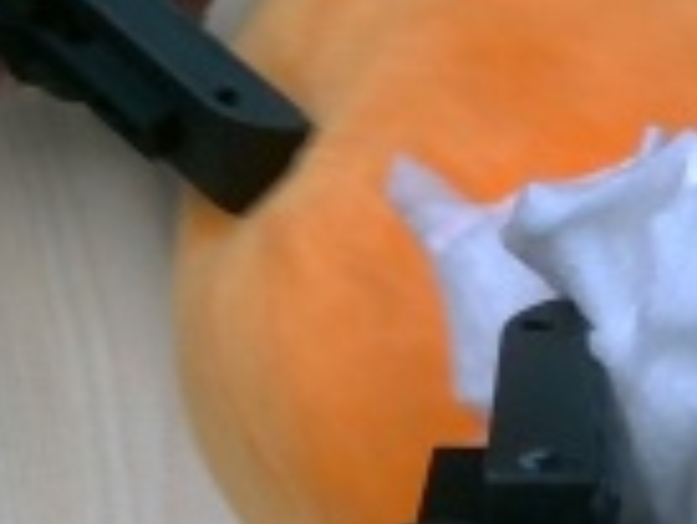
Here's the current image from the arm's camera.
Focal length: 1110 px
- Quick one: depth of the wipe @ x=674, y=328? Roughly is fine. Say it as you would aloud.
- eight centimetres
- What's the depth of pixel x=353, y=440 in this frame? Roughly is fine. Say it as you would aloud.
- eleven centimetres
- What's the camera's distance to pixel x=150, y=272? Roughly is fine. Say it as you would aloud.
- twenty-six centimetres
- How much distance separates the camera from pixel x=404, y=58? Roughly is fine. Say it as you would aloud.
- fourteen centimetres
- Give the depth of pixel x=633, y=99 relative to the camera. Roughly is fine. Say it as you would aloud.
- eleven centimetres
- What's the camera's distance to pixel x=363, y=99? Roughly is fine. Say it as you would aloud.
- fourteen centimetres
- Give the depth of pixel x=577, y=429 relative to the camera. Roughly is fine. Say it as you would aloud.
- seven centimetres
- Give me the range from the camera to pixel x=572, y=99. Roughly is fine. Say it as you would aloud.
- twelve centimetres
